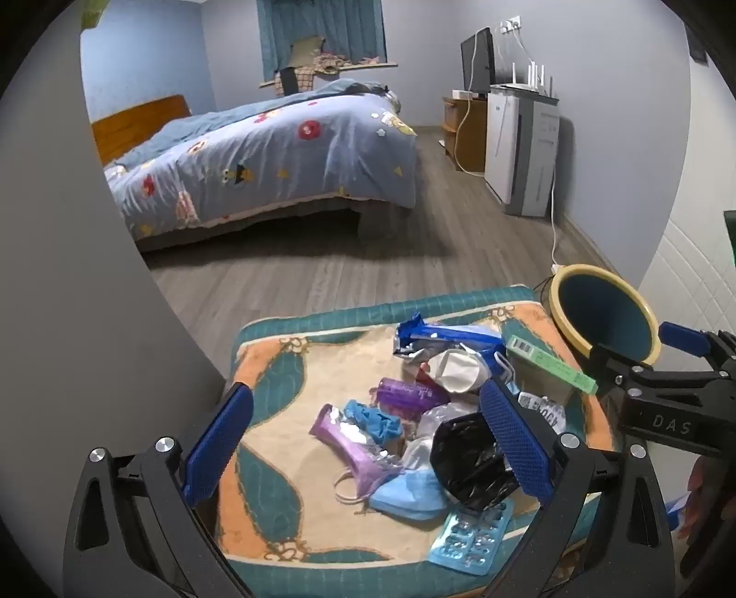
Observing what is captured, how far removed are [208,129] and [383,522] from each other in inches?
66.88

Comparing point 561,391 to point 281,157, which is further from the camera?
point 281,157

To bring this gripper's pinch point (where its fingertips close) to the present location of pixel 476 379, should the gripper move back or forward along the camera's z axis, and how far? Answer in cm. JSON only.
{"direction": "forward", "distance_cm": 15.1}

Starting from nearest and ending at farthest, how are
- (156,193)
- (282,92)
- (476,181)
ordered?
(156,193)
(476,181)
(282,92)

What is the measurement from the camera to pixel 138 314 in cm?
32.2

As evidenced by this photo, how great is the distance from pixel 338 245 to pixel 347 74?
8.985 feet

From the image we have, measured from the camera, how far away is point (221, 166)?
89.0 centimetres

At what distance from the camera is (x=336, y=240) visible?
1.085 metres

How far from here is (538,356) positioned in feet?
0.941

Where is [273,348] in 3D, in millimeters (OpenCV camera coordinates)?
(-145, 68, 412)

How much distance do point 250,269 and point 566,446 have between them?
1086mm

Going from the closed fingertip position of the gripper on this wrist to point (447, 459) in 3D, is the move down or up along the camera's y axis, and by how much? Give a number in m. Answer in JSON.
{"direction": "down", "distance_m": 0.110}

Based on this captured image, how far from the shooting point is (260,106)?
3.513 ft

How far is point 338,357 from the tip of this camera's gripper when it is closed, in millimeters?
278

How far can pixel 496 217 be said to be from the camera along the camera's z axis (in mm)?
1147

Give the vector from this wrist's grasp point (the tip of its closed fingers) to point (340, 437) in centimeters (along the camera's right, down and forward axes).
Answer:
(-3.0, 10.9, 14.9)

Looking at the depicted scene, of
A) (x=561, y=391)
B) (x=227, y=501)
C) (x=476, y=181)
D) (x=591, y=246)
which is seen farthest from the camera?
(x=476, y=181)

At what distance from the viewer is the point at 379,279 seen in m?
0.889

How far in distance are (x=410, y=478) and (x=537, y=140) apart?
4.180 feet

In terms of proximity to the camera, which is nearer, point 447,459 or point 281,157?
point 447,459

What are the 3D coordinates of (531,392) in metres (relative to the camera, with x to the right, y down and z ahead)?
(0.215, 0.117, 0.318)

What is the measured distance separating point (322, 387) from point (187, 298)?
0.851 m

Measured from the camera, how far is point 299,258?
40.11 inches

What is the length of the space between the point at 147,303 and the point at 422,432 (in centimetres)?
43.3

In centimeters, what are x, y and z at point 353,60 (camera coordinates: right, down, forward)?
(-17.3, -280.9, 237.9)

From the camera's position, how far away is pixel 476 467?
0.220m
